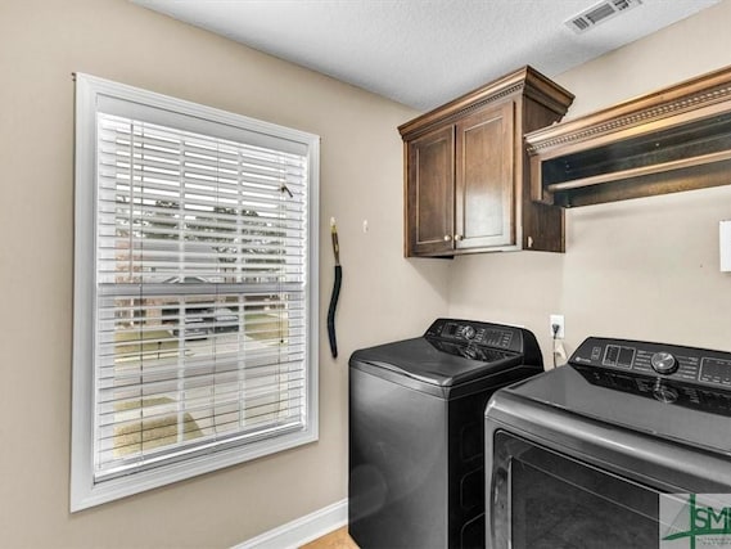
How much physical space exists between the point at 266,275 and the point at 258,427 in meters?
0.73

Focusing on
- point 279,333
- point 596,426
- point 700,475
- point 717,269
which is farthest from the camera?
point 279,333

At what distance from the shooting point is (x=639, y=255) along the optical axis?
162 centimetres

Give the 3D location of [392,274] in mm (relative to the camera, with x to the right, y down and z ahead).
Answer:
(167, -1, 2296)

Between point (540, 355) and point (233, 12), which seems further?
point (540, 355)

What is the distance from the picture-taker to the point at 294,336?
1.96 m

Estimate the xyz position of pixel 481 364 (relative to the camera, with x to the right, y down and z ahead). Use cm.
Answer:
(52, 40, 168)

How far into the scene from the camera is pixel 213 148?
1.73m

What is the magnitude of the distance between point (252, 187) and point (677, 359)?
1.94 metres

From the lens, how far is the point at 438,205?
2.11 m

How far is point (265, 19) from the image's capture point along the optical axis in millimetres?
1609

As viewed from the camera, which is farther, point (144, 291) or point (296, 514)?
point (296, 514)

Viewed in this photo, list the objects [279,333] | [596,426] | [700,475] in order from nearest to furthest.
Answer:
[700,475]
[596,426]
[279,333]

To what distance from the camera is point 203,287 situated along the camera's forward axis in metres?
1.69

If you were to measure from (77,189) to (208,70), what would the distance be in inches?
29.8

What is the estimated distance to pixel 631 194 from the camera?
164cm

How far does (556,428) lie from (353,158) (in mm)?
1652

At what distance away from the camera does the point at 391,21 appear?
5.17 feet

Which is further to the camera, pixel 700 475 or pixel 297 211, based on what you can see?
pixel 297 211

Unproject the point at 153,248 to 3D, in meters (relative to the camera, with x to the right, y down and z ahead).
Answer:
(-0.87, -0.11, 1.59)

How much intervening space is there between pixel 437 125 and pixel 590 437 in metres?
1.68

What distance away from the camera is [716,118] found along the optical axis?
49.4 inches

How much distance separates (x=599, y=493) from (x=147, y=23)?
2293 mm
